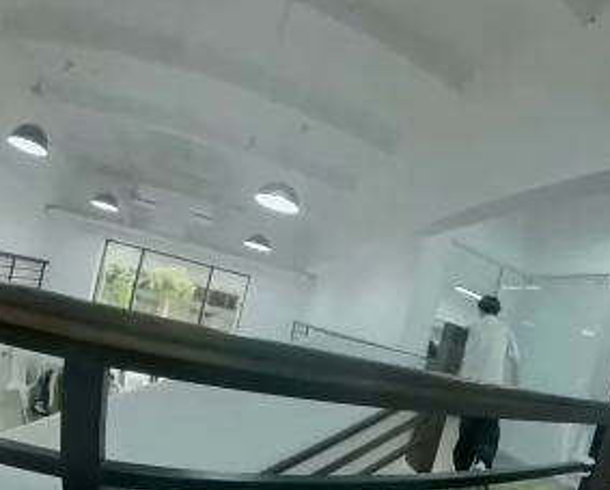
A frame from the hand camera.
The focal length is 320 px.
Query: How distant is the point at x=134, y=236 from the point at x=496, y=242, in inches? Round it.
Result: ~259 in
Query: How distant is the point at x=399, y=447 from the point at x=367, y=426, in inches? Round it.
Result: ~15 in
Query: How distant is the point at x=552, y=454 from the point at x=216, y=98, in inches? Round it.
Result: ~245 in
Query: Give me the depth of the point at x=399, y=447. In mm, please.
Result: ~2078 mm
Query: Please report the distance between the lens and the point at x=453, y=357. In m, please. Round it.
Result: ~2.20 m
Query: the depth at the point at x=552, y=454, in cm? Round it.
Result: ~236 cm
